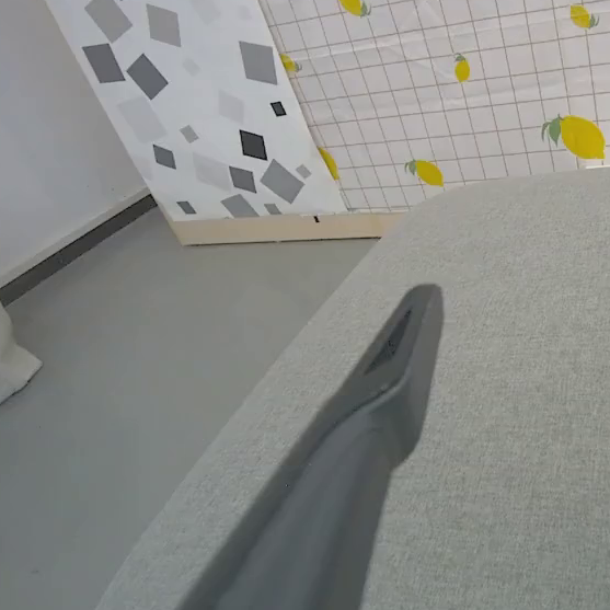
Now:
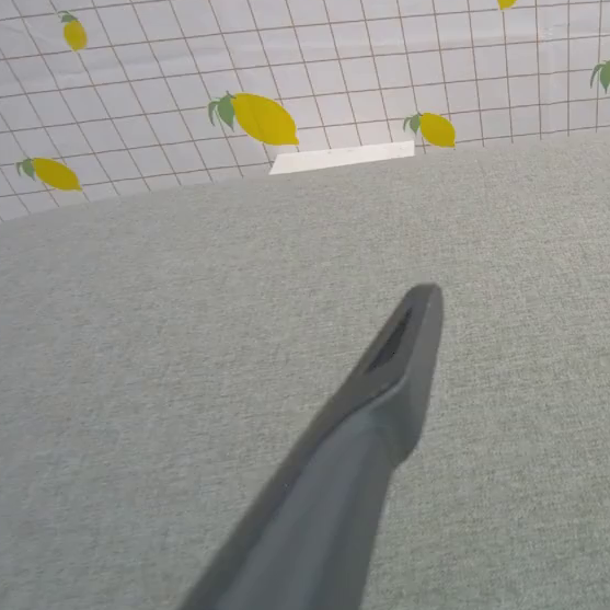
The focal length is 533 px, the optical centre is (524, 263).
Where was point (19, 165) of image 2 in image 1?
[406, 165]
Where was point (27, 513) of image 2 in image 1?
[574, 315]
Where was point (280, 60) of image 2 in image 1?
[603, 89]
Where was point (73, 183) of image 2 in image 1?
[439, 180]
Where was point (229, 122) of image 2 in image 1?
[555, 138]
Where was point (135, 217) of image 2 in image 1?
[564, 182]
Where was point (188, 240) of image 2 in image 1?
out of view
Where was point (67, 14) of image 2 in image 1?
[460, 55]
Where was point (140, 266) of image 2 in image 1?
[586, 208]
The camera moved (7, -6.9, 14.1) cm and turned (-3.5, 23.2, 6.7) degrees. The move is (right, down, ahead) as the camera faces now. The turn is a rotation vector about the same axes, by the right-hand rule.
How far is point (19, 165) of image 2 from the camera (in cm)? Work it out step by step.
Match in image 1: (406, 165)
Lens distortion: too large to triangulate
Depth ~ 78.2 cm
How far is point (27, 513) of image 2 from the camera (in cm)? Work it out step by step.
Match in image 1: (574, 315)
Lens distortion: too large to triangulate
Depth ~ 17.2 cm
